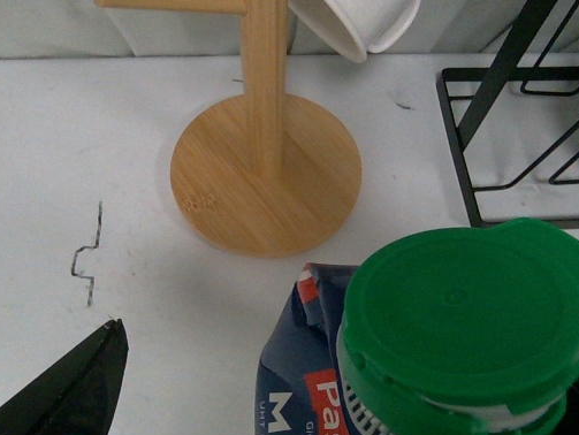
Between the spot at pixel column 492, row 88 and the spot at pixel column 459, row 188, which is at greater depth? Reply in plain English.
Of the spot at pixel column 492, row 88 and the spot at pixel column 459, row 188, the one farther from the camera is the spot at pixel column 459, row 188.
Find which of the spot at pixel column 90, row 176 and the spot at pixel column 184, row 398 lies farther from the camera. Reply in plain English.
Between the spot at pixel column 184, row 398 and the spot at pixel column 90, row 176, the one that lies farther from the camera is the spot at pixel column 90, row 176.
If I'm looking through this camera, how far away is the spot at pixel column 269, row 300 (mm)? Reply in plain English.
From the viewpoint of this photo, the spot at pixel column 269, row 300 is 269 millimetres away.
